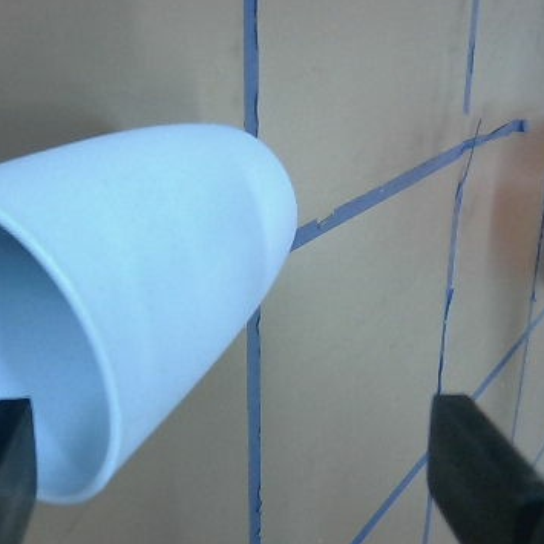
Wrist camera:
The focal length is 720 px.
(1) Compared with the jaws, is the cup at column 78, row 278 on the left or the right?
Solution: left
